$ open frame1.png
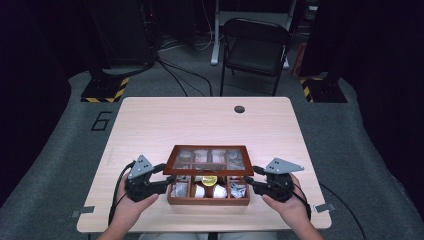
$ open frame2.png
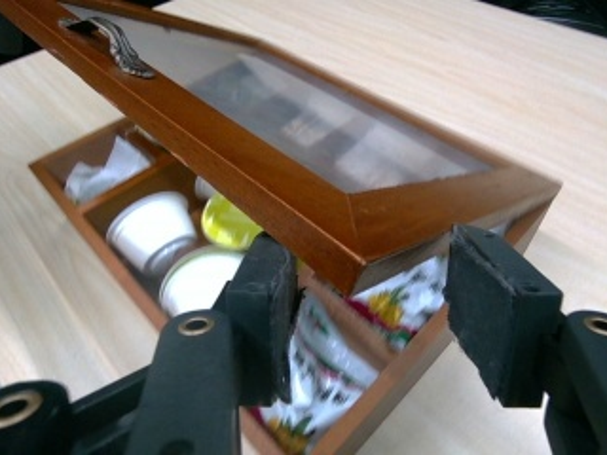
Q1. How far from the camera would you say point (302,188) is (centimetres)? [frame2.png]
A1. 9.3 centimeters

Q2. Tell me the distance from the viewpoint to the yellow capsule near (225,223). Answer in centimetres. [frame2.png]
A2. 24.4 centimeters

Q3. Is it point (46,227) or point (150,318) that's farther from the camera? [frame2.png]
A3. Point (46,227)

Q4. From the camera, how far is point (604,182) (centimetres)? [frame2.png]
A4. 29.1 centimeters

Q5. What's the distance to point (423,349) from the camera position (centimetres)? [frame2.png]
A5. 16.7 centimeters

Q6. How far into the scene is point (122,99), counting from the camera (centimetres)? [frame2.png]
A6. 12.4 centimeters

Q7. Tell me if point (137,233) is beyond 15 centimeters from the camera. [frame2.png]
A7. Yep

